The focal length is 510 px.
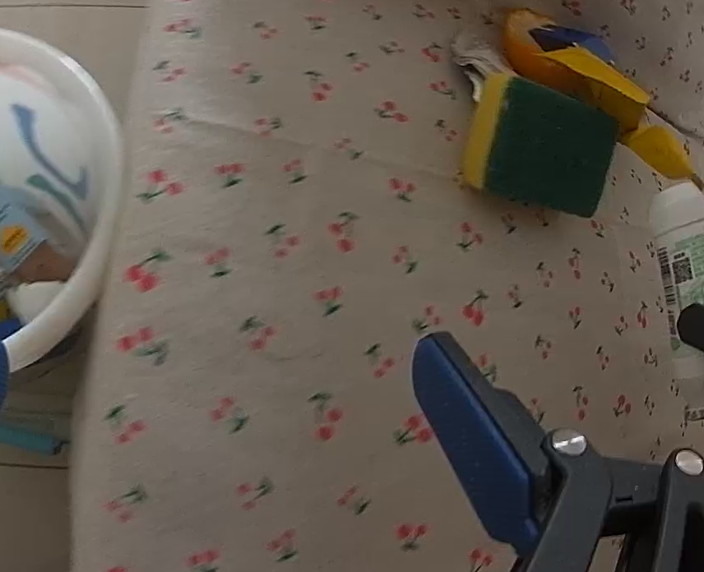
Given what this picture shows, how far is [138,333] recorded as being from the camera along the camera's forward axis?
0.566ft

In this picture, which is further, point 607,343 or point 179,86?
point 607,343

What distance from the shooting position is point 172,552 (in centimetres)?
15.7

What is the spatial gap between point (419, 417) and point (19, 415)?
0.910ft

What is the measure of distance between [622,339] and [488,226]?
0.124 metres

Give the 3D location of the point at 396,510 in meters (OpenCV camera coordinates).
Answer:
(0.023, 0.094, 0.198)

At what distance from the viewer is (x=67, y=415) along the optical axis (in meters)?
0.314

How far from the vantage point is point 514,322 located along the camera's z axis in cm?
25.0

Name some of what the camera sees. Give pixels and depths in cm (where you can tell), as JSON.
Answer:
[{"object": "green-and-yellow sponge", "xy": [539, 154], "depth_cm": 24.0}, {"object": "bottle", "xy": [686, 257]}]

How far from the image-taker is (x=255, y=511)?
0.174 meters

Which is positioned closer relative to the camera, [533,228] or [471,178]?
[471,178]

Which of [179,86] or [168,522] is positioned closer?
[168,522]

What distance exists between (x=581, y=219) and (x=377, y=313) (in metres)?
0.165

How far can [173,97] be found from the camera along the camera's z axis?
0.204 m

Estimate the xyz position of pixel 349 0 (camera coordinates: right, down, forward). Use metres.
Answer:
(0.007, -0.170, 0.273)

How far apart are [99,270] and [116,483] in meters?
0.086

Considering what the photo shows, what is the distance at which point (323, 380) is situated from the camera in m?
0.200

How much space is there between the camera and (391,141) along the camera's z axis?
24.9 centimetres
